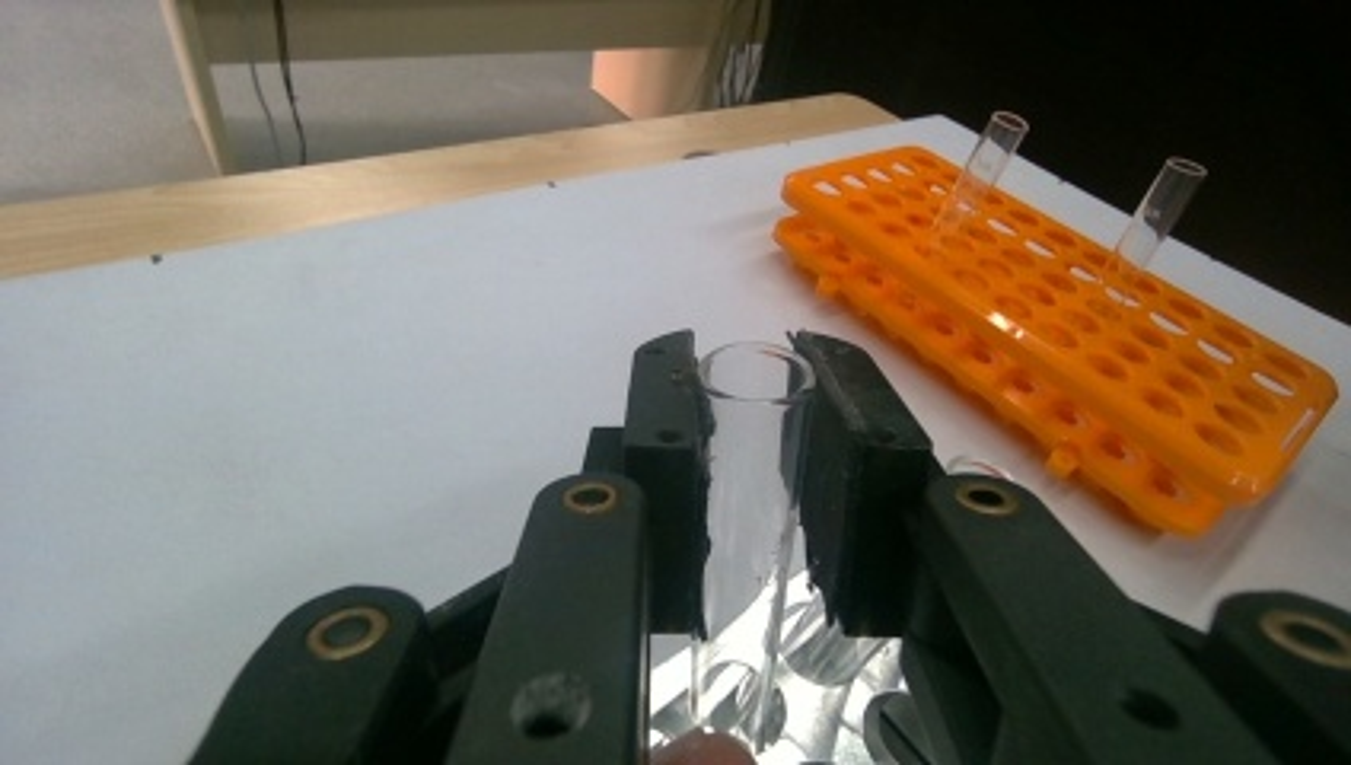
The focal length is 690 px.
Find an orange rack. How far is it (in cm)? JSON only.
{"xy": [1170, 406], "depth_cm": 27.1}
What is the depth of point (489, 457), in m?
0.256
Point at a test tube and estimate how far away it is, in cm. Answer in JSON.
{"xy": [1180, 180], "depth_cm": 27.6}
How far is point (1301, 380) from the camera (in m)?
0.296
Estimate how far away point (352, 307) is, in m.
0.305
